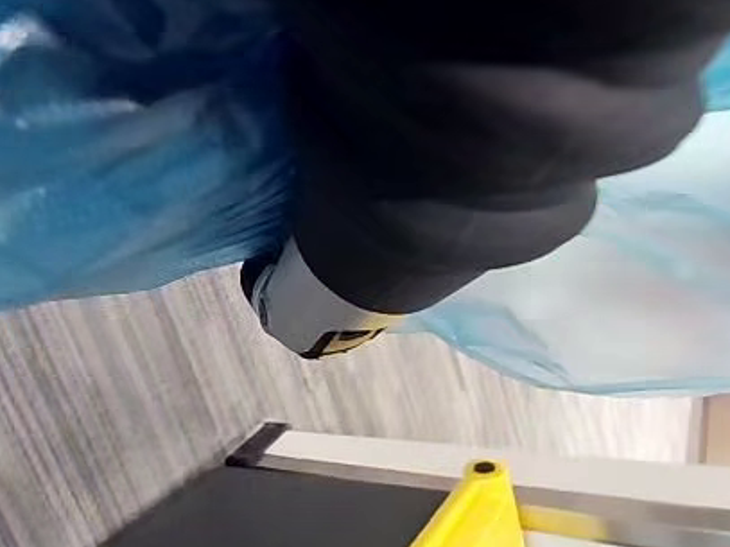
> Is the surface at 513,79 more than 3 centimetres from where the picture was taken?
yep
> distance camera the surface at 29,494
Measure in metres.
0.601
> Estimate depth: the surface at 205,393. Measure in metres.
0.787
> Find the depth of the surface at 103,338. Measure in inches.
26.7
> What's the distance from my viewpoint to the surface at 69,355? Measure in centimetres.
64.4
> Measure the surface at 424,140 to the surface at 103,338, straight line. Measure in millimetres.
704
